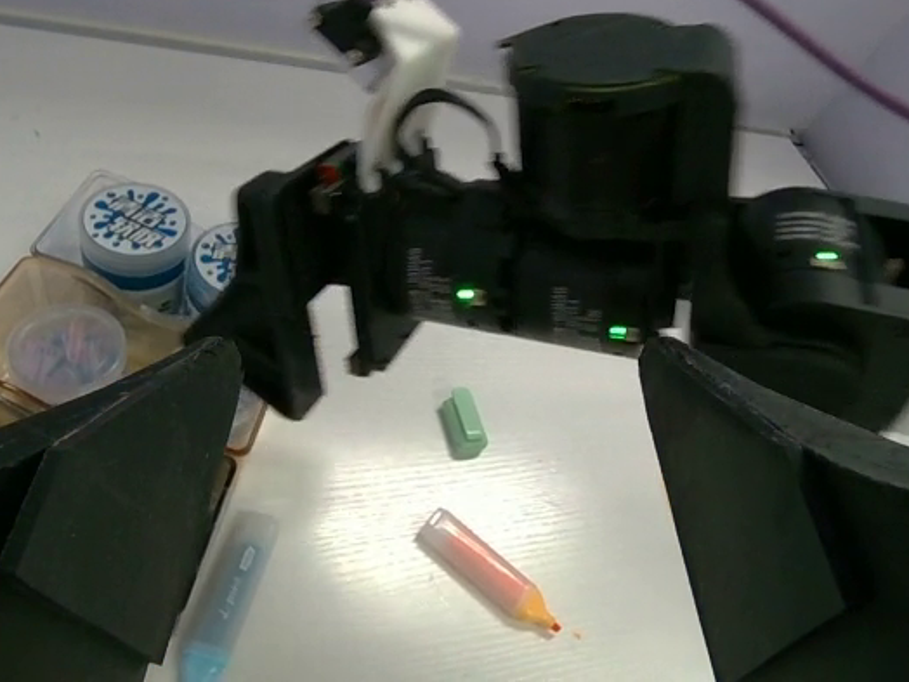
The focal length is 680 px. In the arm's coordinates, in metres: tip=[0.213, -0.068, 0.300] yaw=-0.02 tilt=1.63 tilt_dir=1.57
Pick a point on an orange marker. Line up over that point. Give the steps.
Orange marker: pixel (443, 535)
Where the gripper would land: (272, 664)
Gap right in the picture ≈ 0.091 m
Gap up in the picture ≈ 0.078 m
Picture right, in the arm's axes = (cos(yaw), sin(yaw)) = (cos(-0.02), sin(-0.02)) = (1.000, -0.020)
Picture up, in the arm's axes = (-sin(yaw), cos(yaw)) = (0.020, 1.000)
Move = gap right · picture right + gap up · picture up = 0.091 · (1.000, -0.020) + 0.078 · (0.020, 1.000) = (0.093, 0.076) m
New position = tip + move = (0.213, -0.068) + (0.093, 0.076) = (0.306, 0.008) m
Distance to move = √(0.093² + 0.076²) = 0.120 m
Lined up before the move (within 0.02 m)? 0.120 ≥ 0.02, so no
